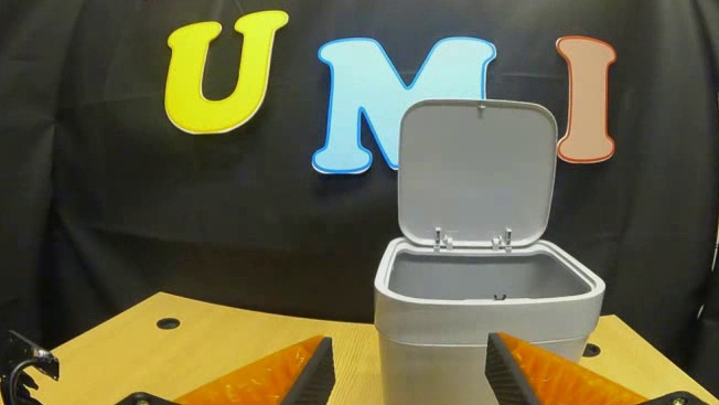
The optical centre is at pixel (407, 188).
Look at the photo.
Question: Report the vector from the camera to the lid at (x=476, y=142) as three numbers in millimetres, with axes x right, y down, z forward.
Answer: (82, -64, 415)

